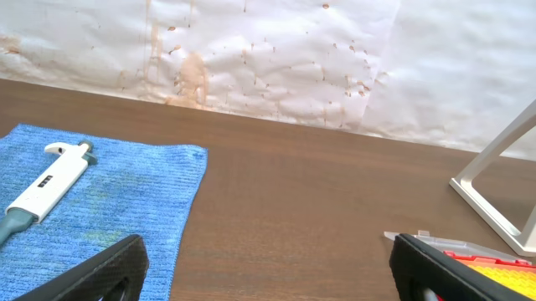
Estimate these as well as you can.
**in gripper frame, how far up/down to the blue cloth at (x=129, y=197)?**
124 mm down

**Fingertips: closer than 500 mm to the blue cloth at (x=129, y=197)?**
yes

